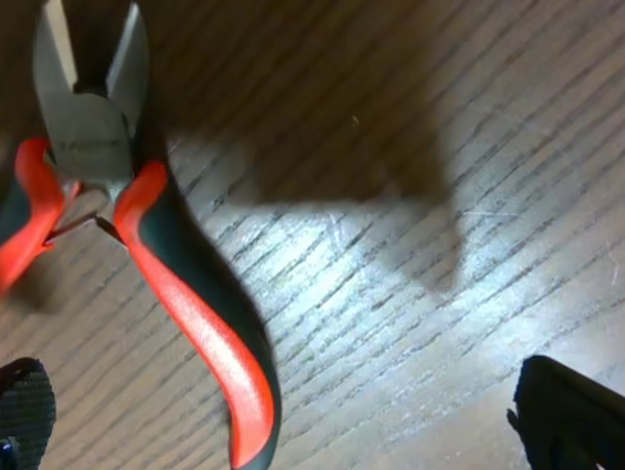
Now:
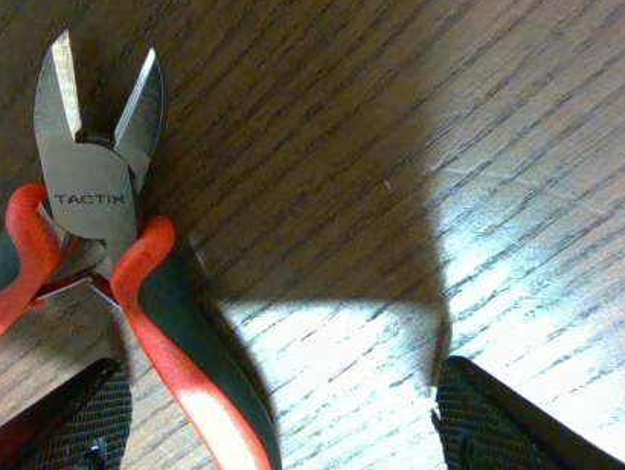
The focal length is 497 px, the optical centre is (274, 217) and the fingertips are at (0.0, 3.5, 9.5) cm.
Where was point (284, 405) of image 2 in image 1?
[278, 334]
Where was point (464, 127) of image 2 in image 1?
[418, 61]
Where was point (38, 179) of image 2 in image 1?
[42, 130]
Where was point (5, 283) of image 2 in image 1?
[19, 227]
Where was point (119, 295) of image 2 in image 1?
[123, 230]
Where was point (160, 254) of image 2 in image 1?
[155, 193]
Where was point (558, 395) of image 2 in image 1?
[525, 306]
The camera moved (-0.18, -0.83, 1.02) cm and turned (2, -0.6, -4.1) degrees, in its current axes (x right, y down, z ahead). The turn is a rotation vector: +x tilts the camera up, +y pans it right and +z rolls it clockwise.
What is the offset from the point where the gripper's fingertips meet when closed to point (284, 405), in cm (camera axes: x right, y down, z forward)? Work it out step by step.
Same point in image 1: (278, 334)
Lens distortion: small
Without the rotation = (278, 334) rotated by (-2, 0.6, 4.1) degrees = (274, 353)
Parallax in y = 353 - 405 = -52 px
Pixels from centre = 353 - 217 = 136 px
Depth = (focal length * move down - pixels from centre * move ahead) / parallax = (497 * (-0.83) - 136 * 1.02) / (-52) = (-412.51 - 138.72) / (-52) = -551.23 / (-52) = 10.6 cm
Right of the camera = (x - centre x) * depth / focal length = (284 - 274) * 10.6 / 497 = 0.2 cm
Down from the camera = (y - centre y) * depth / focal length = (405 - 217) * 10.6 / 497 = 4.0 cm
From the fingertips = (right, down, depth) - fingertips = (0.2, 4.0, 10.6) - (0.0, 3.5, 9.5) = (0.2, 0.5, 1.1) cm
If I closed now, would that point be between the fingertips? maybe
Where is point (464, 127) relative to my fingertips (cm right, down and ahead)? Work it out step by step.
Same point in image 1: (418, 61)
Lens distortion: small
Without the rotation = (418, 61) rotated by (-2, 0.6, 4.1) degrees = (432, 90)
Parallax in y = 90 - 127 = -37 px
Pixels from centre = 90 - 217 = -127 px
Depth = (focal length * move down - pixels from centre * move ahead) / parallax = (497 * (-0.83) - (-127) * 1.02) / (-37) = (-412.51 - (-129.54)) / (-37) = -282.97 / (-37) = 7.6 cm
Right of the camera = (x - centre x) * depth / focal length = (464 - 274) * 7.6 / 497 = 2.9 cm
Down from the camera = (y - centre y) * depth / focal length = (127 - 217) * 7.6 / 497 = -1.4 cm
From the fingertips = (right, down, depth) - fingertips = (2.9, -1.4, 7.6) - (0.0, 3.5, 9.5) = (2.9, -4.9, -1.9) cm
If I closed now, would that point be between the fingertips? no
